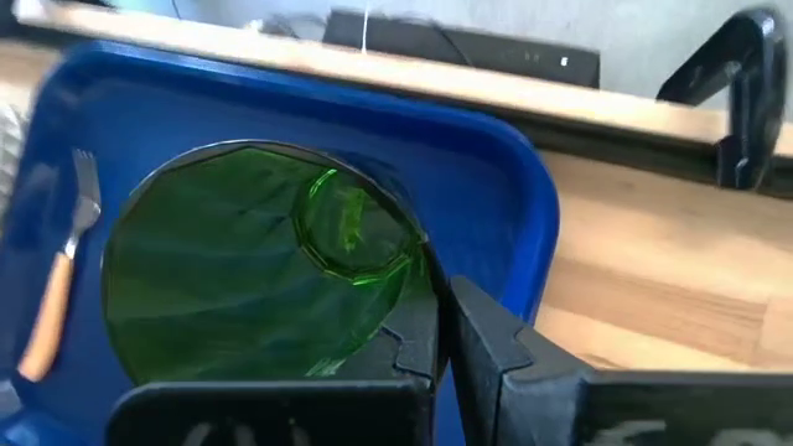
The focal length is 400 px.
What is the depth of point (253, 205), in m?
0.128
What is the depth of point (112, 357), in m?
0.346
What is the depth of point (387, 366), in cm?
6.1
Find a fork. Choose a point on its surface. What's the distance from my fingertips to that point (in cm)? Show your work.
Where the fingertips would meet: at (443, 293), depth ≈ 10.9 cm
Fork: at (34, 366), depth ≈ 35.0 cm
Forward = object depth − fingertip depth = 35.0 − 10.9 = 24.1 cm
Right of the fingertips ≈ -33.5 cm
Down from the fingertips ≈ 10.6 cm
Distance = √(forward² + right² + down²) = √(24.1² + (-33.5)² + 10.6²) = 42.6 cm
